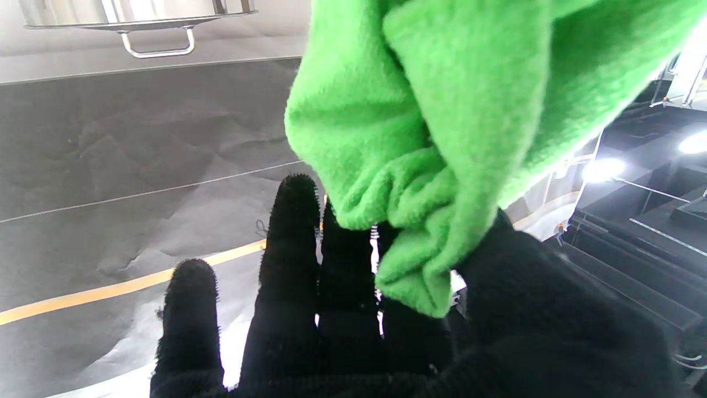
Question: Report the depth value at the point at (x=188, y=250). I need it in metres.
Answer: 0.517

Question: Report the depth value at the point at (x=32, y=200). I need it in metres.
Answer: 0.415

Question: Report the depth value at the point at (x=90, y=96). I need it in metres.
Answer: 0.403

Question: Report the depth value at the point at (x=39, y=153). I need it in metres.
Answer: 0.401

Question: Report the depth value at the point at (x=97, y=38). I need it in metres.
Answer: 0.388

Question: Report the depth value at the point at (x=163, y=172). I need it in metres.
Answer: 0.465

